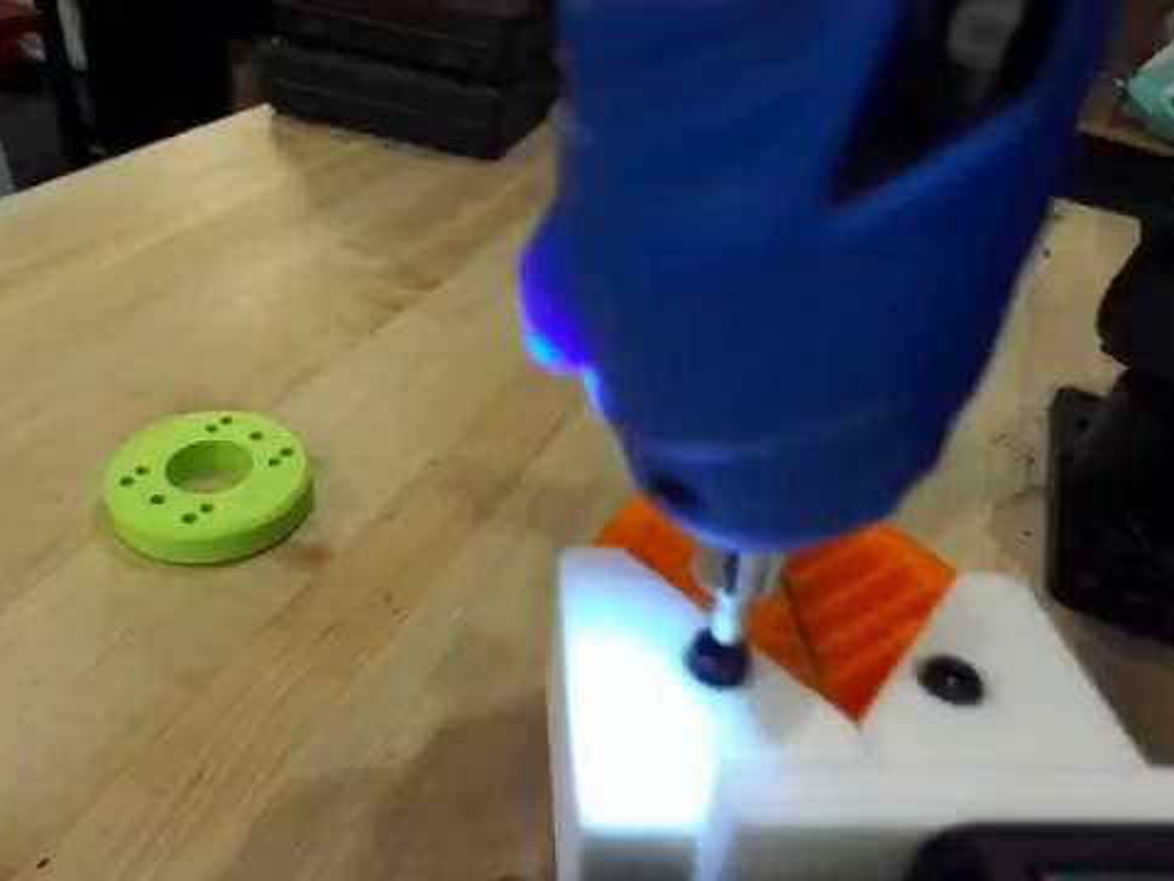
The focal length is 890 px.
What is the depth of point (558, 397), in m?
0.508
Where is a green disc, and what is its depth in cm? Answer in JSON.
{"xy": [209, 480], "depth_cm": 41.5}
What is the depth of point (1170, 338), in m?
0.374
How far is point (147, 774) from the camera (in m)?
0.305
